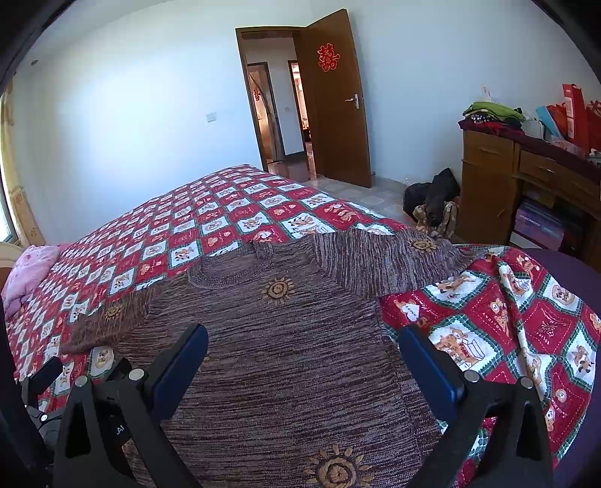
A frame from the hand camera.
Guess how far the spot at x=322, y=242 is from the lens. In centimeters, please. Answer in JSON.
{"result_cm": 40.6}
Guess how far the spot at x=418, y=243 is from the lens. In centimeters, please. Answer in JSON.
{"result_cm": 38.0}
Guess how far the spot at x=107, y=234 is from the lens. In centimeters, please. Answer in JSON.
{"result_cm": 85.1}
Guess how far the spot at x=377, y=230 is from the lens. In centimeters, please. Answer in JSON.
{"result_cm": 44.4}
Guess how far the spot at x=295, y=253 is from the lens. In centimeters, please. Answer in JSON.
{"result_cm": 40.3}
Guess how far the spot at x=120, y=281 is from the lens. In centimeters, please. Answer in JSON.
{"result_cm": 45.2}
